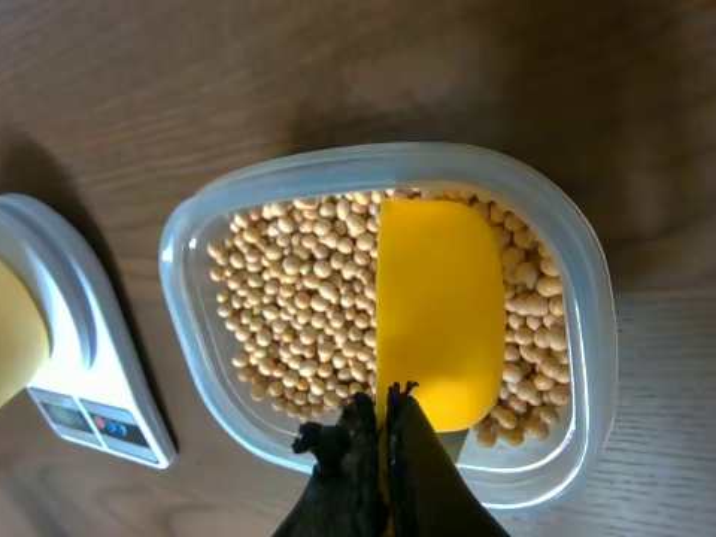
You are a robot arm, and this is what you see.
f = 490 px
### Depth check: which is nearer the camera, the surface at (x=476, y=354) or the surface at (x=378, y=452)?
surface at (x=378, y=452)

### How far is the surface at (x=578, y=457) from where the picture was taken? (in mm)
136

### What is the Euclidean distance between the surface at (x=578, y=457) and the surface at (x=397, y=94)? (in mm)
148

